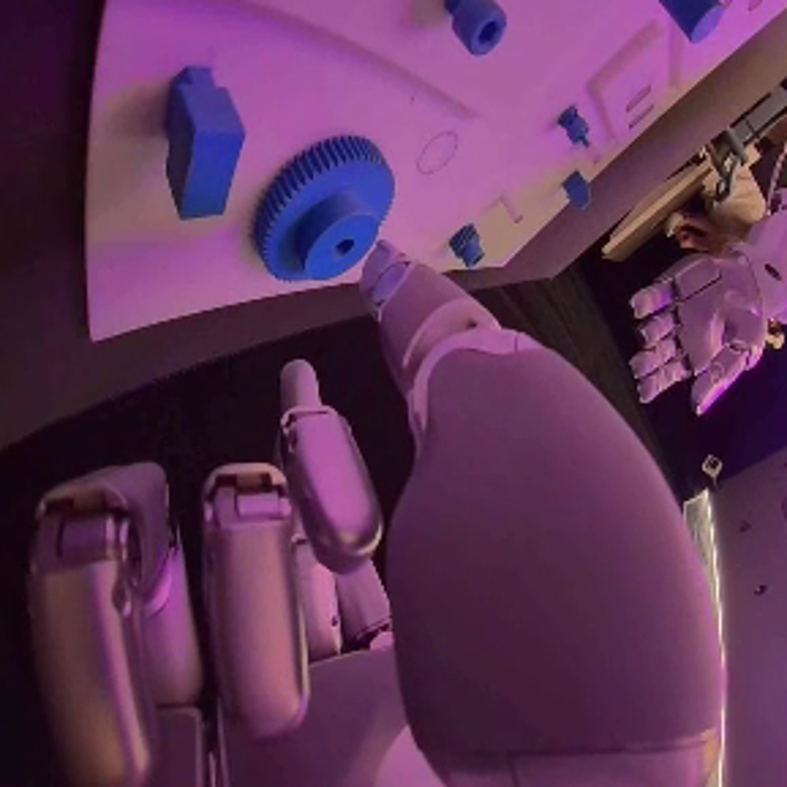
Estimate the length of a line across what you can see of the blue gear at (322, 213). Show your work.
Actual span ≈ 5.5 cm
Opposite edges: (268, 268), (379, 156)
Span in the image = sqrt((379 - 268)^2 + (268 - 156)^2) = 158 px
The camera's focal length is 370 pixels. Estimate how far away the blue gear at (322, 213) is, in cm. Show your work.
Depth = focal length * actual span / span in the image = 370 * 5.5 / 158 = 12.9 cm
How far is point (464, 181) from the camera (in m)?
0.192
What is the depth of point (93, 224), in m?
0.079
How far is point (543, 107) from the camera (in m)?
0.164
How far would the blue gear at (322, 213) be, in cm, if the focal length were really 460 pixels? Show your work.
Depth = focal length * actual span / span in the image = 460 * 5.5 / 158 = 16.0 cm
